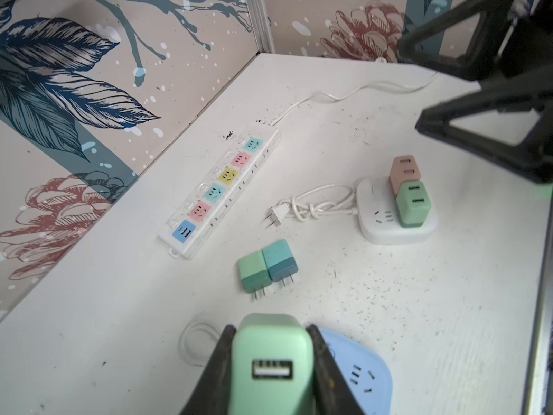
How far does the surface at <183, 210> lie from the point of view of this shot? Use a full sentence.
Relative to the camera, the surface at <183, 210> sits at a depth of 42.9 centimetres.

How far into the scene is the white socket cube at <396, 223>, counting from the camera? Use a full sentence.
The z-distance from the camera to the white socket cube at <396, 223> is 32.6 centimetres.

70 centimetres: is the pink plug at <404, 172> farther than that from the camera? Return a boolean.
False

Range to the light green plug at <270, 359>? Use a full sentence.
The light green plug at <270, 359> lies at roughly 7.3 centimetres from the camera.

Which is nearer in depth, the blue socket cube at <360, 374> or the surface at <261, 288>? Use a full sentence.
Looking at the blue socket cube at <360, 374> and the surface at <261, 288>, the camera sits closer to the blue socket cube at <360, 374>.

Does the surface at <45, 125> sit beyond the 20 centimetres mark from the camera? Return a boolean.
True

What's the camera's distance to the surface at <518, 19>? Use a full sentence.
The distance between the camera and the surface at <518, 19> comes out to 17.7 centimetres.

